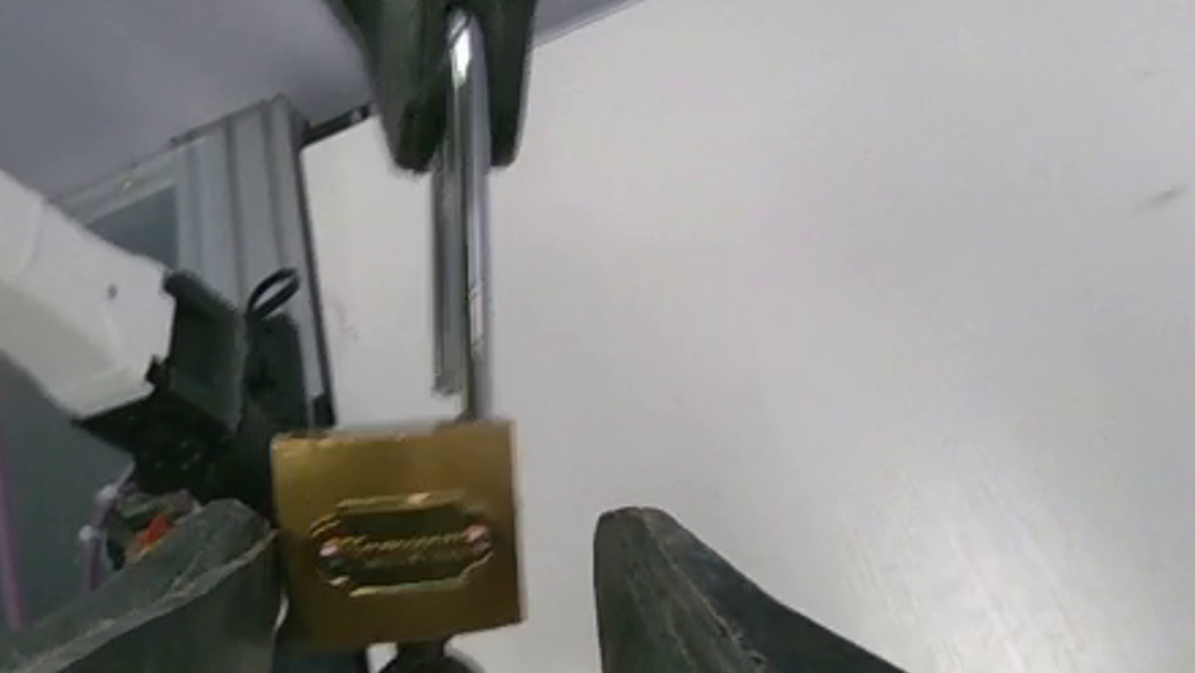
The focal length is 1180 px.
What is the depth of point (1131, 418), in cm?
50.2
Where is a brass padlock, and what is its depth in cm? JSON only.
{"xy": [393, 497], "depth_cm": 14.4}
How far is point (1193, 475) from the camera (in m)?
0.48
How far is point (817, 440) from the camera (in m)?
0.55
